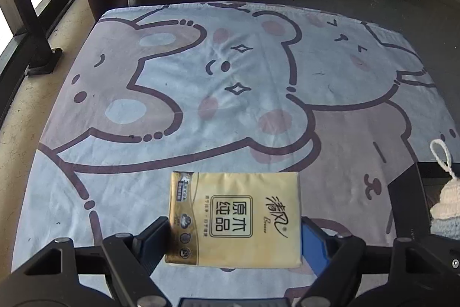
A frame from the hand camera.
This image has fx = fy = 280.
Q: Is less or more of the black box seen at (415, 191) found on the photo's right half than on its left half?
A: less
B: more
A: B
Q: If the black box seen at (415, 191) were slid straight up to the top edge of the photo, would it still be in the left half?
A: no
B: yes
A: A
